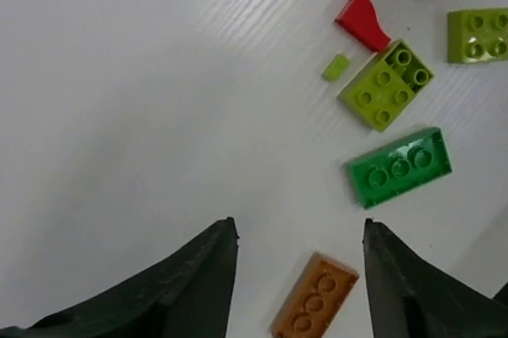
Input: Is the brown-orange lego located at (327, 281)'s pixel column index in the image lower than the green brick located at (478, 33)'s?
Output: Yes.
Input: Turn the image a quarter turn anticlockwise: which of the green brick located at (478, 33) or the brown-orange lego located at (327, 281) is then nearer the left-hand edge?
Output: The green brick.
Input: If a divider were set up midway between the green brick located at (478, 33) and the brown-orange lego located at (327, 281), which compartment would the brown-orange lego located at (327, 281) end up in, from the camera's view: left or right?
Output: Left.
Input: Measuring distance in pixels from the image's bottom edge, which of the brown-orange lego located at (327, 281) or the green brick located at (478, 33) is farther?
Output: The green brick.
